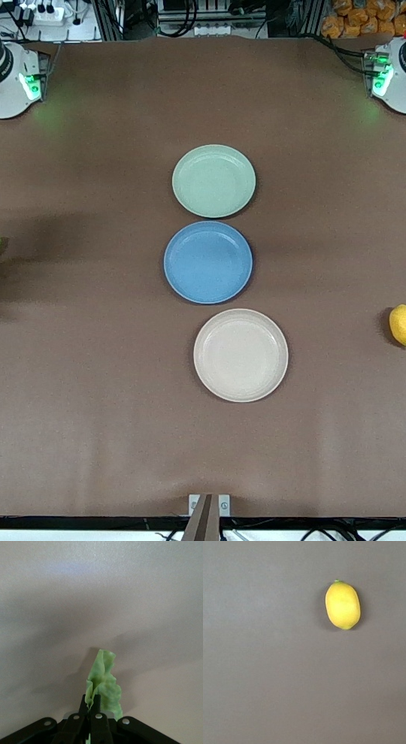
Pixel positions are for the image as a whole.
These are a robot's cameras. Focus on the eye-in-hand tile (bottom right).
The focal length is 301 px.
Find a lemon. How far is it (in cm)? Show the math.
Pixel: (342, 605)
Edges: (338, 580), (347, 629)
Size in pixels = sqrt((347 - 338)^2 + (629 - 580)^2) = 50 px
Physical size: about 9.0 cm
Depth = focal length * physical size / size in pixels = 301 * 9.0 / 50 = 54.2 cm
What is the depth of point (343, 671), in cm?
62.2
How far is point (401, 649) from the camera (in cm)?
60.6
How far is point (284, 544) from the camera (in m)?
0.575
